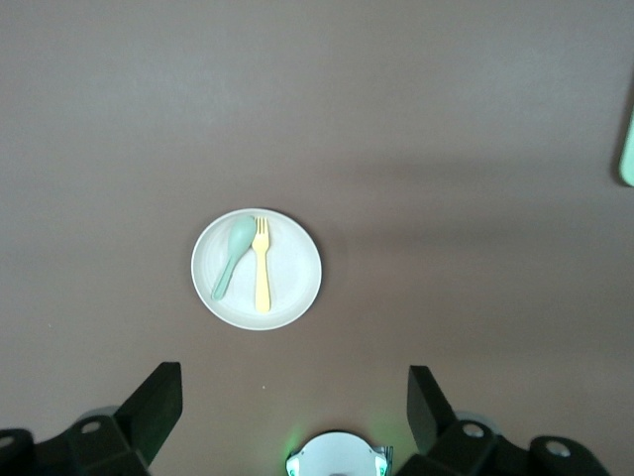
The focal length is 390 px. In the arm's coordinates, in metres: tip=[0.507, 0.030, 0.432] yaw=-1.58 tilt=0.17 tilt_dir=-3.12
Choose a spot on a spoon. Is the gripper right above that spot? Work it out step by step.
Spoon: at (234, 256)
Going straight down, the gripper lands at: (311, 211)
Offset right in the picture: about -0.120 m
Offset up in the picture: about -0.064 m
Picture right, in the arm's axes = (cos(yaw), sin(yaw)) = (cos(-1.58), sin(-1.58)) = (-0.009, -1.000)
Picture up, in the arm's axes = (-sin(yaw), cos(yaw)) = (1.000, -0.009)
Move = offset right * picture right + offset up * picture up = -0.120 * (-0.009, -1.000) + (-0.064) * (1.000, -0.009) = (-0.063, 0.121) m
Target = tip + move = (0.507, 0.030) + (-0.063, 0.121) = (0.444, 0.151) m
Distance to move = sqrt((-0.063)^2 + 0.121^2) = 0.136 m
Lined up (within 0.02 m)? 0.136 >= 0.02, so no
